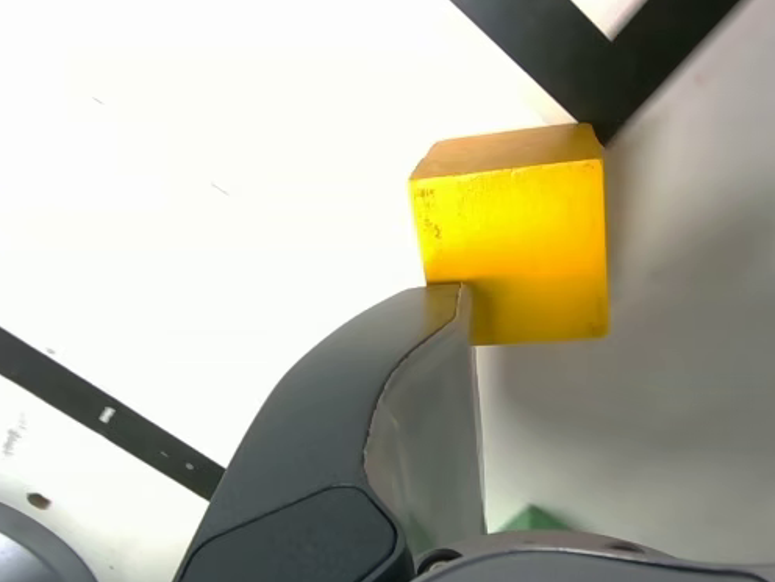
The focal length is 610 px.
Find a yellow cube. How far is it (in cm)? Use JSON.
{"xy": [510, 205], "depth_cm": 12.0}
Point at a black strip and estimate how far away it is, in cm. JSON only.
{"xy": [0, 351], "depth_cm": 20.6}
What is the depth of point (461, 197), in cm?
12.1
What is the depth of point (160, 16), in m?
0.148
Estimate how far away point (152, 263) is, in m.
0.182
